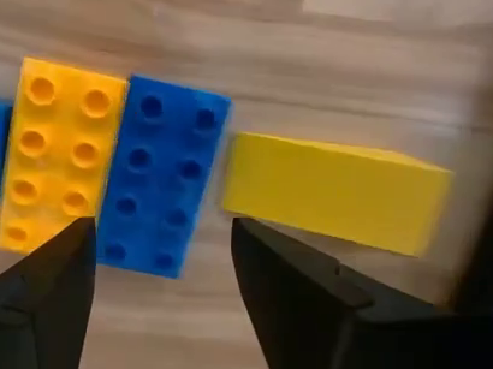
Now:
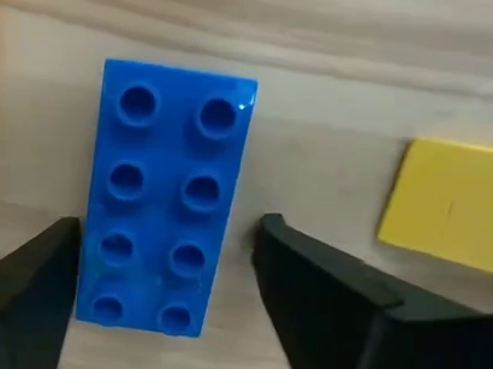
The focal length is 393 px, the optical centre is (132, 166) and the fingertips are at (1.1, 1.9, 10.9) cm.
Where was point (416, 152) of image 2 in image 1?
[240, 143]
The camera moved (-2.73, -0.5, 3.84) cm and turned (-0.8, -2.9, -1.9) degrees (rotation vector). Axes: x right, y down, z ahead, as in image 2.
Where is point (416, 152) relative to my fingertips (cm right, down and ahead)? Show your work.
Match in image 1: (240, 143)
Lens distortion: small
Without the rotation = (240, 143) rotated by (0.8, 2.9, 1.9) degrees = (263, 141)
Parallax in x = 263 - 416 = -153 px
Pixels from centre = 263 - 132 = 131 px
Depth = (focal length * move right - pixels from centre * move ahead) / parallax = (393 * (-2.73) - 131 * 3.84) / (-153) = (-1072.89 - 503.04) / (-153) = -1575.93 / (-153) = 10.3 cm
Right of the camera = (x - centre x) * depth / focal length = (416 - 132) * 10.3 / 393 = 7.4 cm
Down from the camera = (y - centre y) * depth / focal length = (152 - 166) * 10.3 / 393 = -0.4 cm
From the fingertips = (right, down, depth) - fingertips = (7.4, -0.4, 10.3) - (1.1, 1.9, 10.9) = (6.3, -2.3, -0.6) cm
Would closing now pinch that exact spot? no
